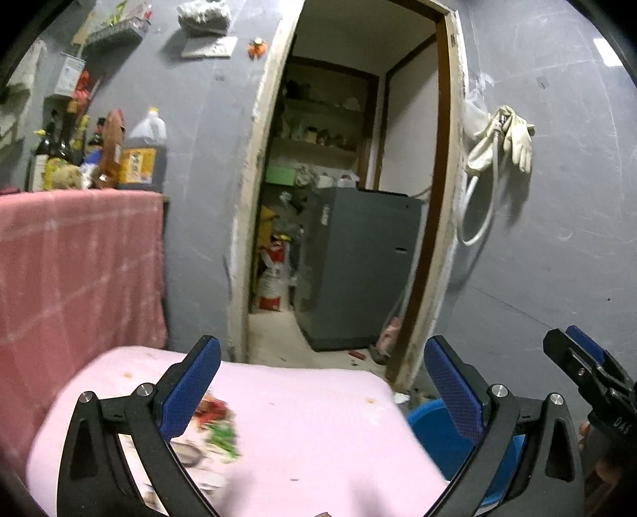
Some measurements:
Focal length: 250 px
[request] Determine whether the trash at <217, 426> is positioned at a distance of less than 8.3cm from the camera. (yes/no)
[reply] no
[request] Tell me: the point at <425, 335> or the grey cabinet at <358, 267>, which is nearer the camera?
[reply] Should be the point at <425, 335>.
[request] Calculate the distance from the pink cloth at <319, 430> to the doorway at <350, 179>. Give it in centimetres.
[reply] Best guess: 194.6cm.
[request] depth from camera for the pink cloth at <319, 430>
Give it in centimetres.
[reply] That's 24.1cm.
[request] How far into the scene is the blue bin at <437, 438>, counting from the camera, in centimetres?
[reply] 41.5cm from the camera.
